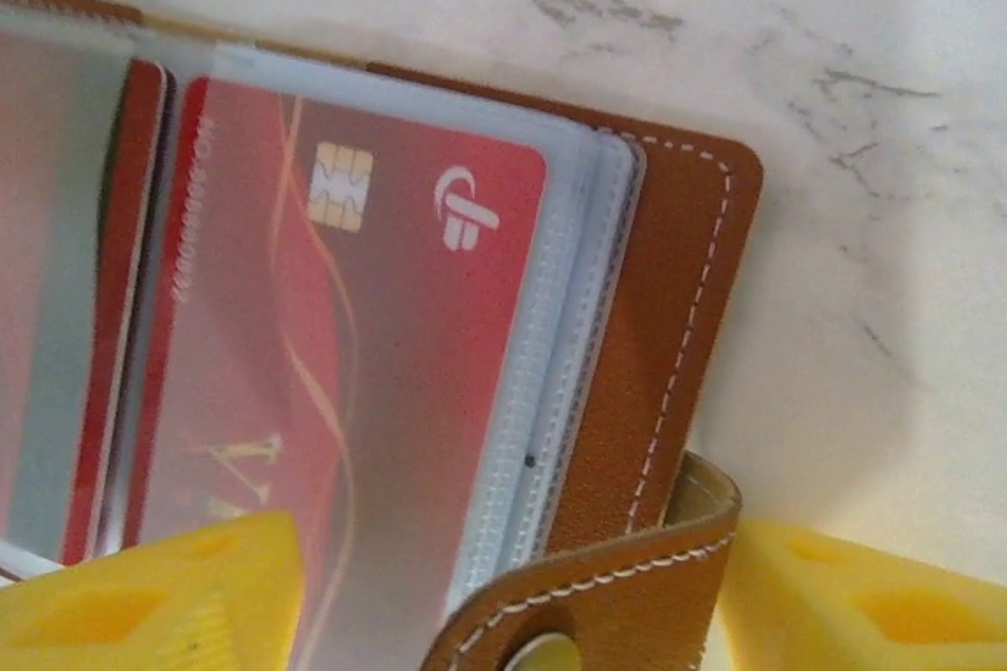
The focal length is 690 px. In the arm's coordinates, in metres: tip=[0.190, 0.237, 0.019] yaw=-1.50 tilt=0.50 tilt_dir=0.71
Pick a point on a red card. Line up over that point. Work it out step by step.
Red card: pixel (347, 382)
Going straight down, the gripper lands at: (510, 550)
Gap right in the picture ~ -0.023 m
Gap up in the picture ~ 0.022 m
Picture right, in the arm's axes = (cos(yaw), sin(yaw)) = (cos(-1.50), sin(-1.50)) = (0.071, -0.997)
Picture up, in the arm's axes = (-sin(yaw), cos(yaw)) = (0.997, 0.071)
Move = gap right * picture right + gap up * picture up = -0.023 * (0.071, -0.997) + 0.022 * (0.997, 0.071) = (0.020, 0.024) m
New position = tip + move = (0.190, 0.237) + (0.020, 0.024) = (0.210, 0.261) m
Length of the move = sqrt(0.020**2 + 0.024**2) = 0.031 m
Lined up before the move (within 0.02 m)? 0.031 >= 0.02, so no
